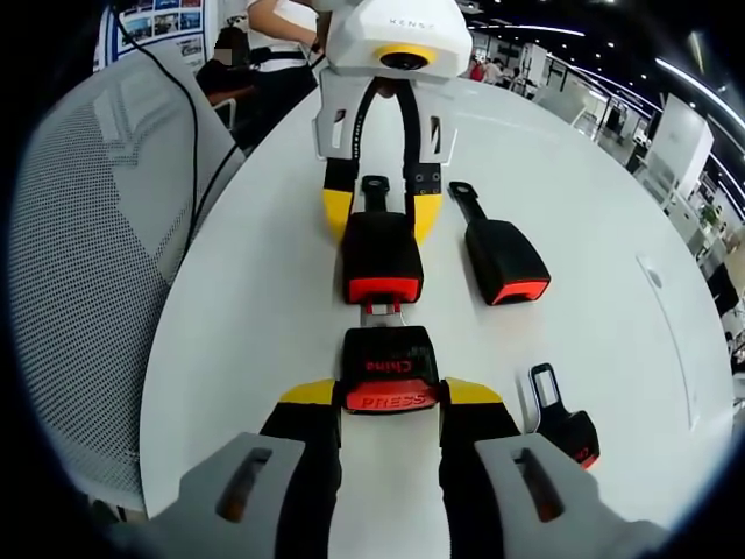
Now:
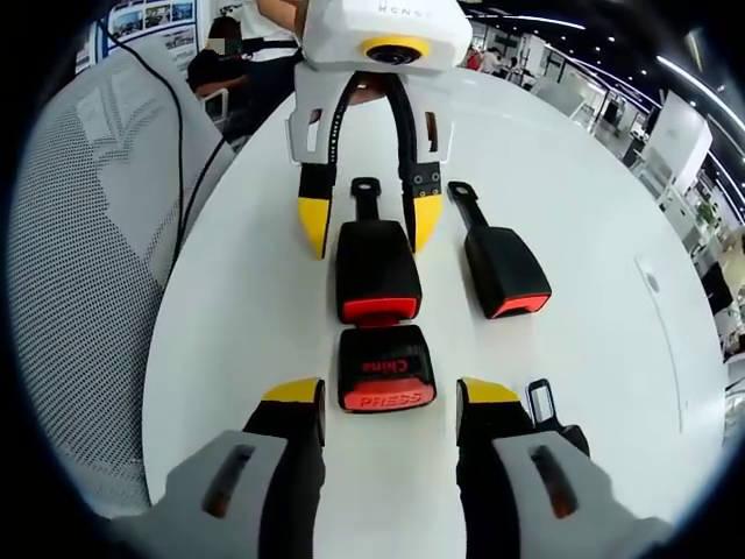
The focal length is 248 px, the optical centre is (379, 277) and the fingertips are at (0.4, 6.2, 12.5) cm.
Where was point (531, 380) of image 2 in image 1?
[534, 365]
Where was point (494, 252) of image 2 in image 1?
[492, 241]
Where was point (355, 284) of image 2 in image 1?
[361, 265]
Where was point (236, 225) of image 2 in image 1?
[247, 221]
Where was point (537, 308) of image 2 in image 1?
[537, 295]
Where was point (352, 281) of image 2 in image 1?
[358, 263]
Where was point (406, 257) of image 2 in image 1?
[411, 245]
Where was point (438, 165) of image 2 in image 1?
[439, 167]
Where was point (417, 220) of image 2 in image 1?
[417, 215]
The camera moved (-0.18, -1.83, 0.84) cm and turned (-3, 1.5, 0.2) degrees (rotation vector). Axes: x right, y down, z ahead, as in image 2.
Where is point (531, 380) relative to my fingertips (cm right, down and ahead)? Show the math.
In image 1: (534, 365)
Lens distortion: too large to triangulate
Estimated depth ≈ 14.3 cm
Right of the camera ≈ 11.0 cm
Down from the camera ≈ 7.5 cm
From the fingertips = (right, down, depth) − fingertips = (11.0, 7.5, 14.3) − (0.4, 6.2, 12.5) = (10.6, 1.3, 1.8) cm
Between the fingers? no
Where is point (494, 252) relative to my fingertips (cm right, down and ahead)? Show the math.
In image 1: (492, 241)
Lens distortion: small
Without the rotation = (492, 241) rotated by (3, -1.5, -0.2) degrees = (485, 228)
Disparity in y = 228 − 252 = -24 px
Pixels from centre = 228 − 277 = -49 px
Depth = (focal length × move down − pixels from centre × move ahead) ÷ disparity = (248 × (-1.83) − (-49) × 0.84) ÷ (-24) = (-453.84 − (-41.16)) ÷ (-24) = -412.68 ÷ (-24) = 17.2 cm
Right of the camera ≈ 8.6 cm
Down from the camera ≈ -1.9 cm
From the fingertips = (right, down, depth) − fingertips = (8.6, -1.9, 17.2) − (0.4, 6.2, 12.5) = (8.2, -8.1, 4.7) cm
Between the fingers? no
